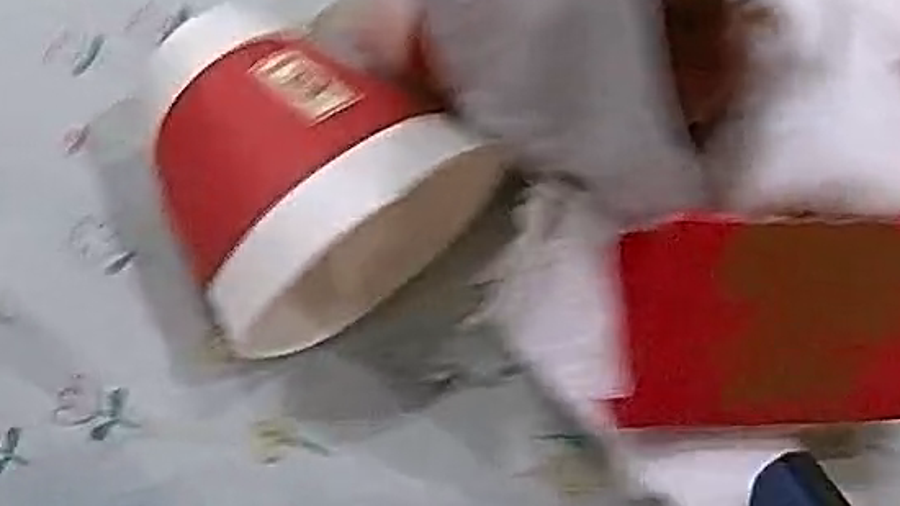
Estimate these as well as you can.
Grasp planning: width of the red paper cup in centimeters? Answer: 8.2 centimetres
